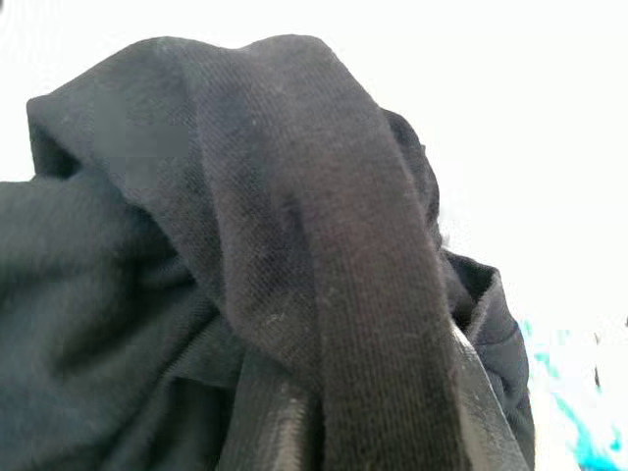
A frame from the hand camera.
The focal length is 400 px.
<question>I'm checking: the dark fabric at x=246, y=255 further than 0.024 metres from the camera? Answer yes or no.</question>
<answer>yes</answer>
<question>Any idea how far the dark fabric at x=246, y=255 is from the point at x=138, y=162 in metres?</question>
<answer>~0.026 metres</answer>
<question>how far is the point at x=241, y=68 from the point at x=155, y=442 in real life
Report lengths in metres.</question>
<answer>~0.070 metres</answer>
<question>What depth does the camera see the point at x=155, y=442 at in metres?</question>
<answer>~0.077 metres</answer>
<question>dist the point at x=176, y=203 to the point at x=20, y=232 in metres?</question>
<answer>~0.036 metres</answer>
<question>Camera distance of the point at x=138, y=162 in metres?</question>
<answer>~0.066 metres</answer>
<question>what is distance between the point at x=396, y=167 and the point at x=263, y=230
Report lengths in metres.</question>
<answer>~0.021 metres</answer>
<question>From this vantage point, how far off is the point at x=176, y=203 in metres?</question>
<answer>~0.064 metres</answer>
